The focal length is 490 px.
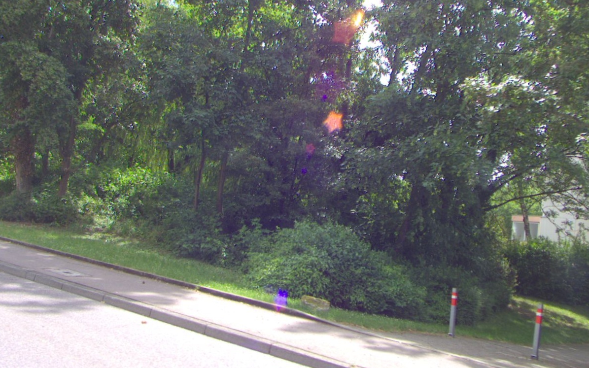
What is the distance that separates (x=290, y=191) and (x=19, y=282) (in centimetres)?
1012

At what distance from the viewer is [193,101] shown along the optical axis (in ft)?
50.3

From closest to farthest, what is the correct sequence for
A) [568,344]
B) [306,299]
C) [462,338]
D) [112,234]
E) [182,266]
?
[306,299]
[462,338]
[182,266]
[568,344]
[112,234]

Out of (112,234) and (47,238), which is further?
(112,234)

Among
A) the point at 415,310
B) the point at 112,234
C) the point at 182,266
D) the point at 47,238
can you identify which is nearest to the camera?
the point at 415,310

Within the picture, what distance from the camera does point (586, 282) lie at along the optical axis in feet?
76.5

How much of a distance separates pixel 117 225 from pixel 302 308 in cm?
1147

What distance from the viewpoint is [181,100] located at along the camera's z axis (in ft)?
54.2

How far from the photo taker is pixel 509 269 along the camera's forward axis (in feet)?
71.3

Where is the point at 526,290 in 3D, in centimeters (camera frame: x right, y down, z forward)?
(1167, 517, 2436)

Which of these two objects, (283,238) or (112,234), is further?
(112,234)

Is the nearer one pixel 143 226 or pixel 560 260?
pixel 143 226

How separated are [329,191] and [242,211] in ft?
10.0

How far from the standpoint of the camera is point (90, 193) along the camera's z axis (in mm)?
19899

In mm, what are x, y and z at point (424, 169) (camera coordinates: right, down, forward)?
(3364, -348, 12707)

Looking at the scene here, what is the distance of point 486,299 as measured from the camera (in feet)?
47.9

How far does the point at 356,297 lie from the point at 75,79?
13075mm

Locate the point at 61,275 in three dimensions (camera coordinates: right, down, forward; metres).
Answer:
(-4.06, 1.54, 8.36)

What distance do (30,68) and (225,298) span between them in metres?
12.4

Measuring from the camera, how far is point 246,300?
8.13 metres

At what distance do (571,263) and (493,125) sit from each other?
19934mm

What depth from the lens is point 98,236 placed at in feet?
53.9

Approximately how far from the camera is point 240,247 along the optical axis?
15257 mm
